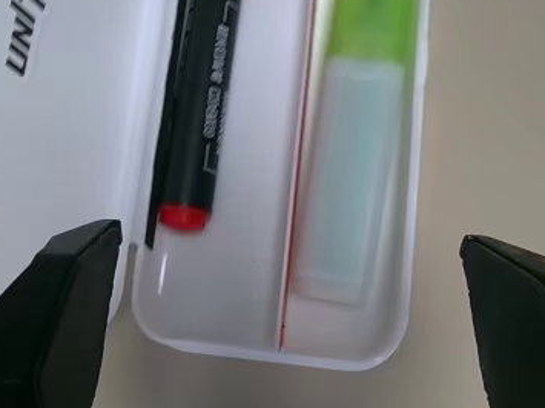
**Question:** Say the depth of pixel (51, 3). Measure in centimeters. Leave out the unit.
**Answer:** 18.2

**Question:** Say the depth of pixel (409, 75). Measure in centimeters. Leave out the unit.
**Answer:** 20.3

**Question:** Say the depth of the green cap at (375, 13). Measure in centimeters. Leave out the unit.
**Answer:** 20.4

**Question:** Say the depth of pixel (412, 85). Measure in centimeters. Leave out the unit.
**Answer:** 20.4

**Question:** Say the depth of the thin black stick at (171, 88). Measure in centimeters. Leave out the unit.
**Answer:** 20.7

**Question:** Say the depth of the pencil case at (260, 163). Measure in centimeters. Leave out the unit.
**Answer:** 20.5

